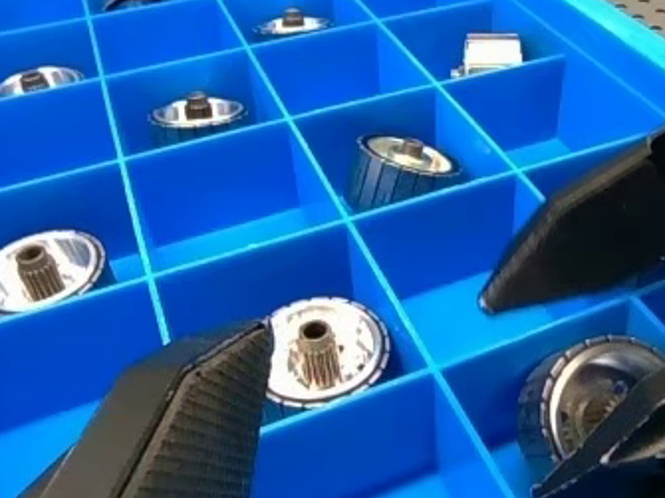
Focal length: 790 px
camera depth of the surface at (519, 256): 18.9 cm.
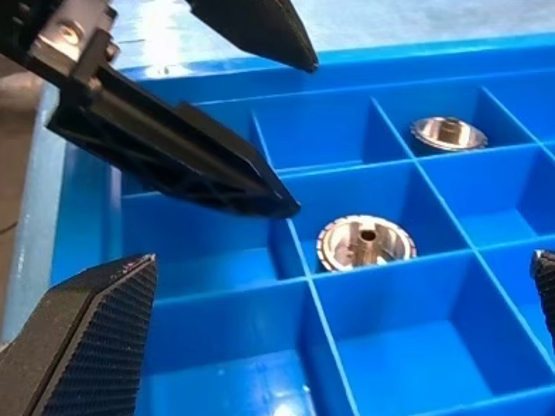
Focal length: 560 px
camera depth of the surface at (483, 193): 23.5 cm.
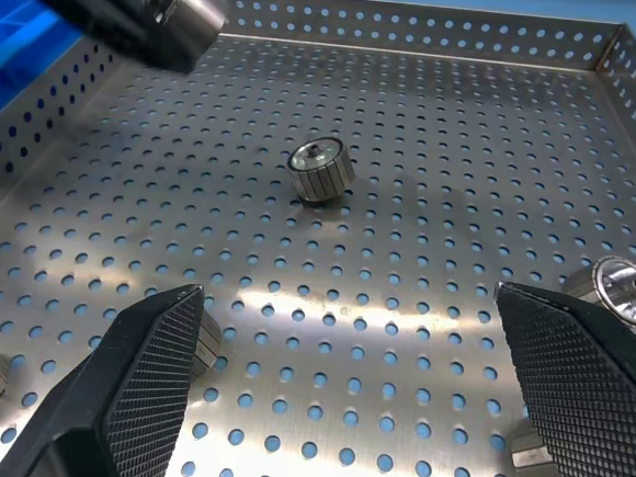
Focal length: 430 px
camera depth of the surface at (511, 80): 39.6 cm.
